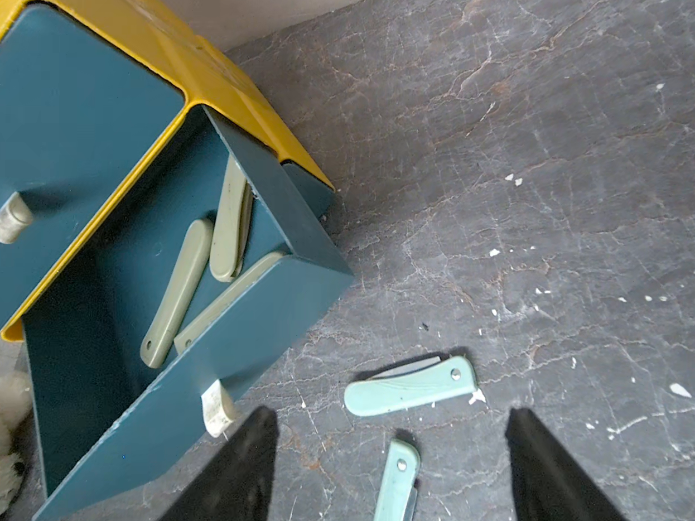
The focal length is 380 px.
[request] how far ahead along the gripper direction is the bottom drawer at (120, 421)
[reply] 0.05 m forward.
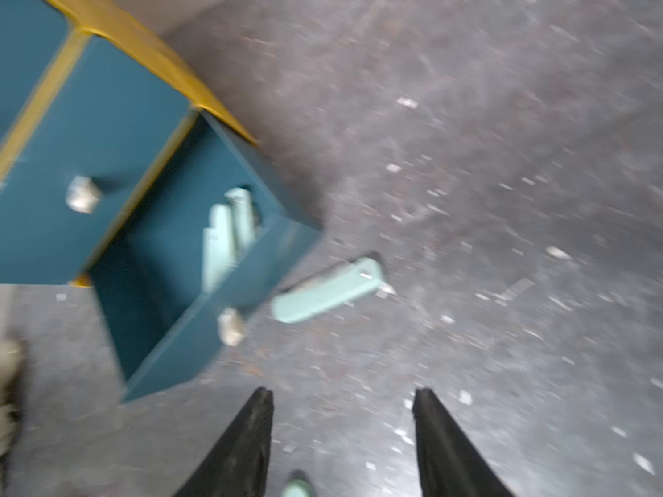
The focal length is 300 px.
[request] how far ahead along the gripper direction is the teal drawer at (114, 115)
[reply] 0.15 m forward.
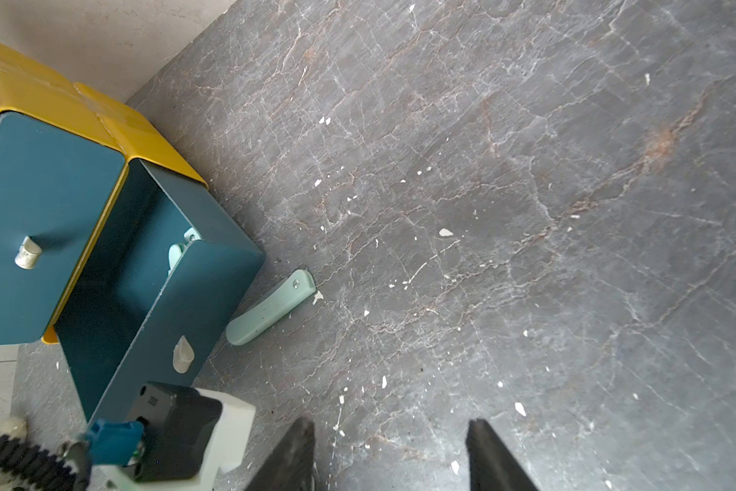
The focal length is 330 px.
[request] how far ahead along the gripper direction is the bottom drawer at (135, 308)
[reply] 0.23 m forward.
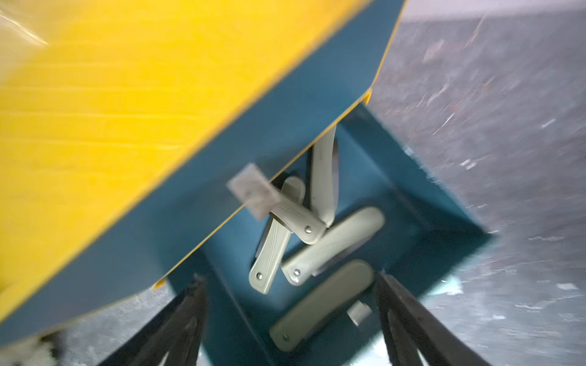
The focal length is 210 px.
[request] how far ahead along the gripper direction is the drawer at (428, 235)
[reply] 0.07 m forward.
